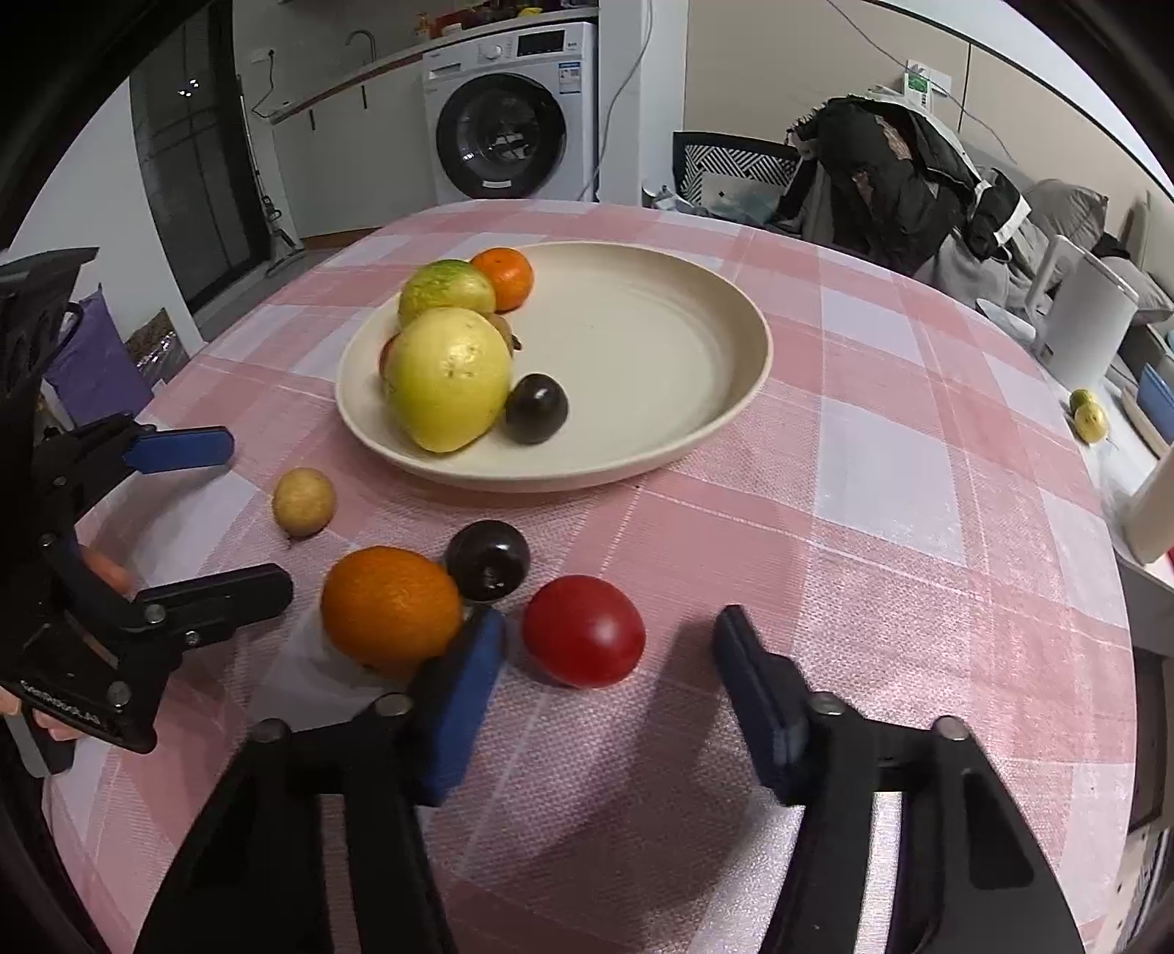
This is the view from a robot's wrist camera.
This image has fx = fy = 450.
**Starting your eye at the tomato at <584, 639> in the image and moving it to the orange at <391, 610>, does your gaze move right or left?**
left

**If I'm facing the camera, should I look to my right or left of the tomato at <584, 639> to find the orange at <391, 610>?**
right

